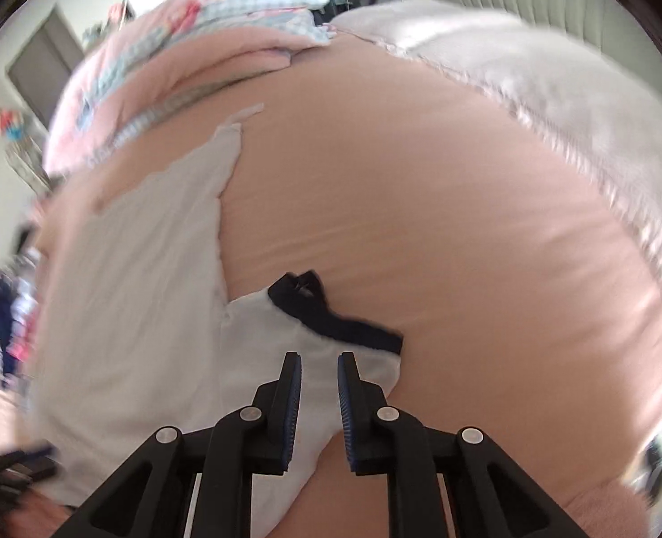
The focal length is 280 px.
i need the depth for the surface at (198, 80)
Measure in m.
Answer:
0.560 m
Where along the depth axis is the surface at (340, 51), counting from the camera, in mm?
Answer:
514 mm
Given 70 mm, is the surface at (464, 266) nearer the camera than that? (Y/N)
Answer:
N
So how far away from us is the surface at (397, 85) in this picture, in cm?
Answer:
34.3 cm
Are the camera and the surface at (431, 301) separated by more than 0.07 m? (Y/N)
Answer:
Y
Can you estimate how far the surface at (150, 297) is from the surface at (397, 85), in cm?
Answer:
42.6 cm
